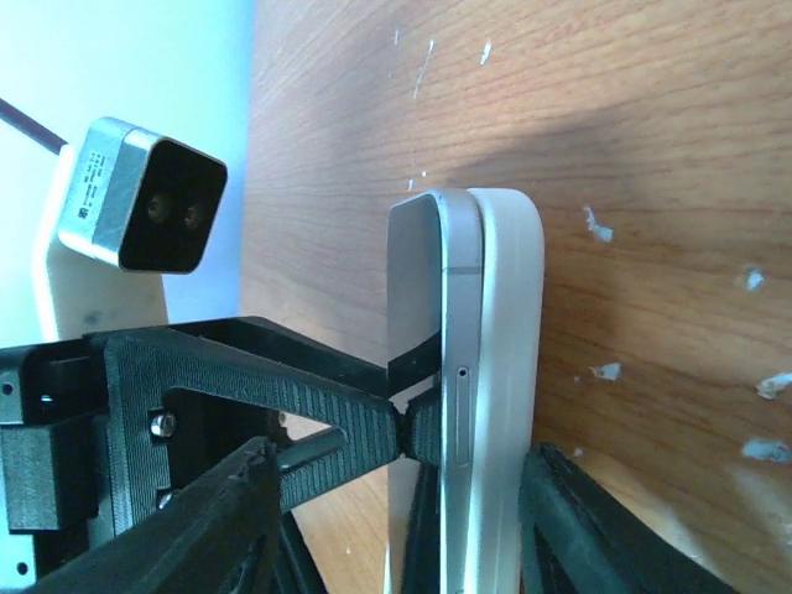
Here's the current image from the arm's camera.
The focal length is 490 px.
The depth at the case seen at (510, 322) is 3.6 inches.
In the wrist camera view, aligning the jaws with the case seen at (510, 322) takes a move of 0.8 inches right and 1.0 inches up.
